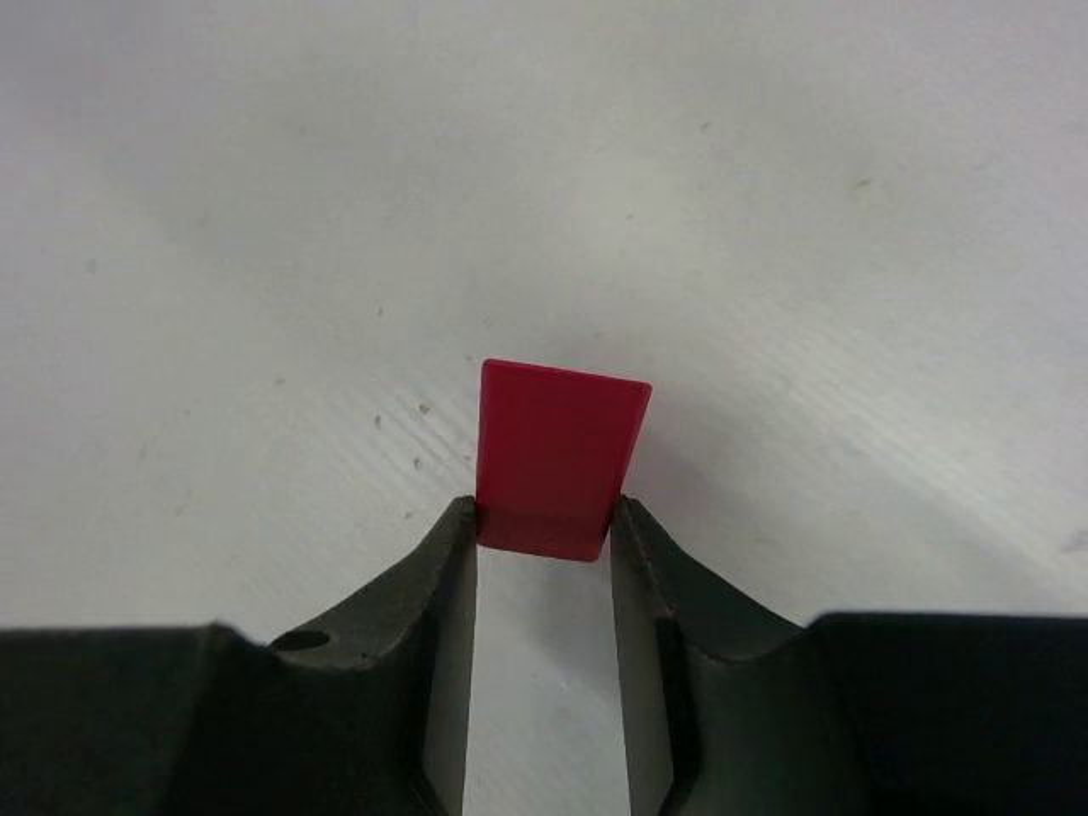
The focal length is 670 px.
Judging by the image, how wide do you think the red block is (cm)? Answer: 3.1 cm
